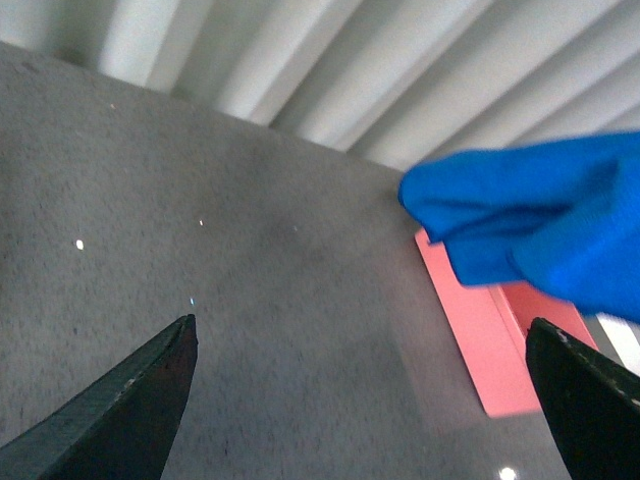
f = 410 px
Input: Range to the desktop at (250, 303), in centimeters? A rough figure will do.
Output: roughly 43 centimeters
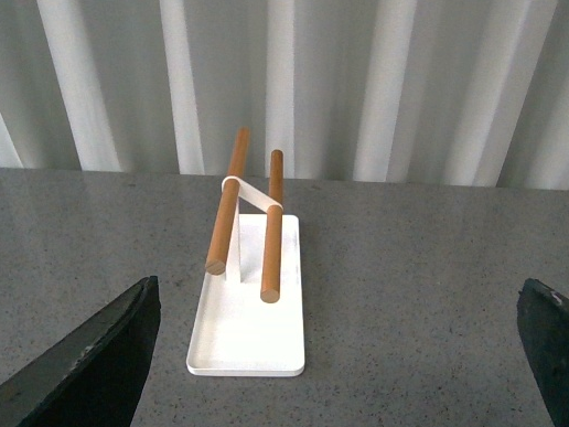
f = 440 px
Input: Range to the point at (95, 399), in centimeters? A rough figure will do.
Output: roughly 7 centimeters
